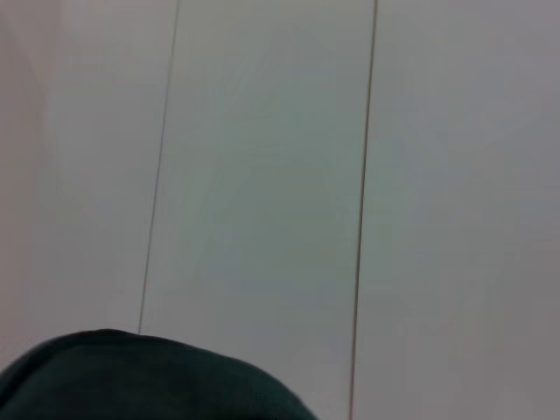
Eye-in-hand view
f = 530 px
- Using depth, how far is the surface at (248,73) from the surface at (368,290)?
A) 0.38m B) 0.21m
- A) 0.38m
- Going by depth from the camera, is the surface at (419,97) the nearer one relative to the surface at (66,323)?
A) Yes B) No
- A) Yes
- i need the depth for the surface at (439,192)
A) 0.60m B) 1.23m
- A) 0.60m
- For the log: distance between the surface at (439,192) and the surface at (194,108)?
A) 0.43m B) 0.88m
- A) 0.43m
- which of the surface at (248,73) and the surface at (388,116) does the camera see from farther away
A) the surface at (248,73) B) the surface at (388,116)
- A) the surface at (248,73)
